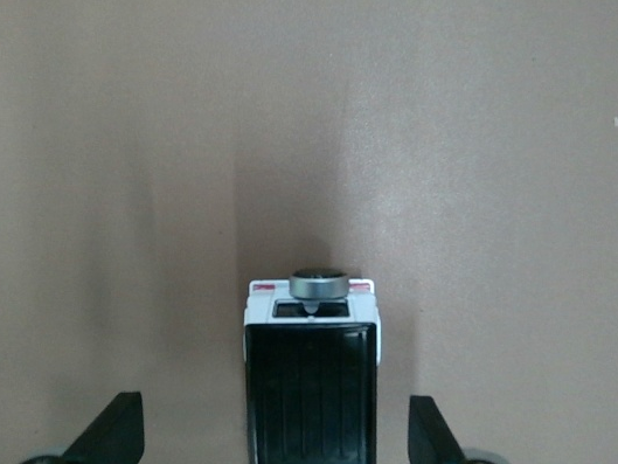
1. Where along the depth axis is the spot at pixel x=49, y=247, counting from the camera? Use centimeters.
19cm
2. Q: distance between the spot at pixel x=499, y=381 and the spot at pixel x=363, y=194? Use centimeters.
10cm
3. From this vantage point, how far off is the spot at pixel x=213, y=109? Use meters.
0.19m
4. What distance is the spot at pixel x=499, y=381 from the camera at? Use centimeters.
20cm
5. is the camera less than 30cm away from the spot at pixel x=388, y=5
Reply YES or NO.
YES
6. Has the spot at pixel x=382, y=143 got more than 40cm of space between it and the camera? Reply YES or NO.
NO
